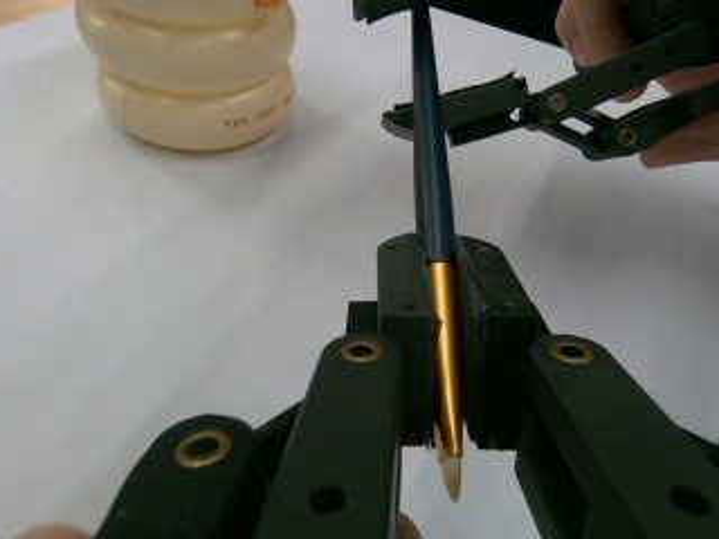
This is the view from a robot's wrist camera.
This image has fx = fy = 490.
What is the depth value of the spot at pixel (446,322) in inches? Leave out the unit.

3.6

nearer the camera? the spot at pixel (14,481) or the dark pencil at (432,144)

dark pencil at (432,144)

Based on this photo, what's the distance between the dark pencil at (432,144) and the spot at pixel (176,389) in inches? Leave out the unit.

4.8

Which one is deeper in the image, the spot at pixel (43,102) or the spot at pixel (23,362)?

spot at pixel (43,102)

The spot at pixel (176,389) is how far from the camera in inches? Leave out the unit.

6.8

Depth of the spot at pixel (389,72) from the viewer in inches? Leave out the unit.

13.6

